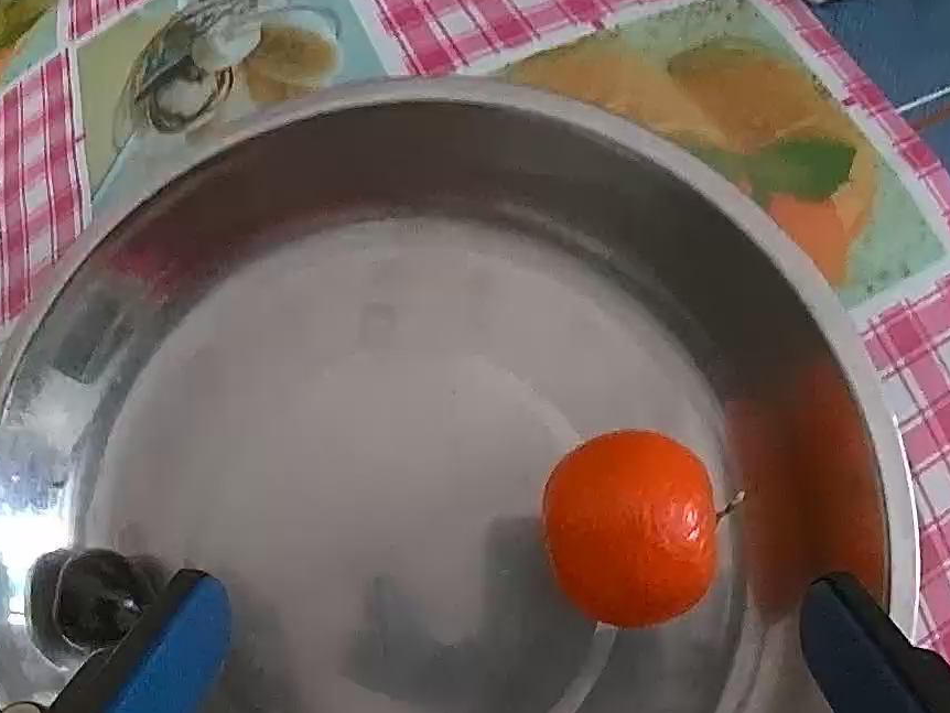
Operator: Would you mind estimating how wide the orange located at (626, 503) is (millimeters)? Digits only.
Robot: 33
